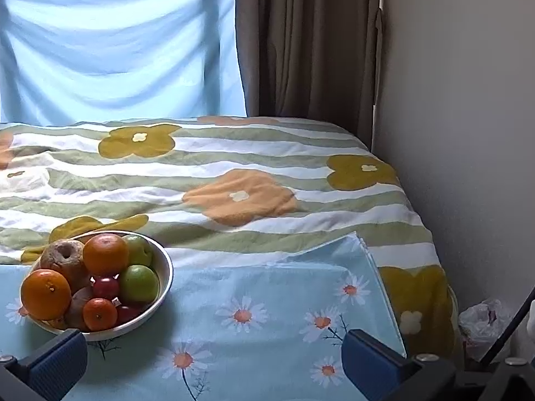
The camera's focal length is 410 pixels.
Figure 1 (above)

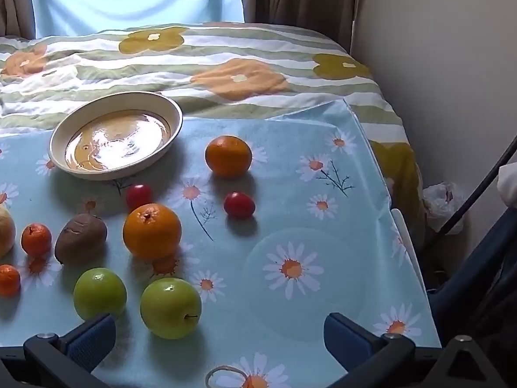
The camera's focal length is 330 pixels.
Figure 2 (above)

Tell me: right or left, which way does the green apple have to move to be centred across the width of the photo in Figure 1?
Right.
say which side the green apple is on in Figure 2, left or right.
Left.
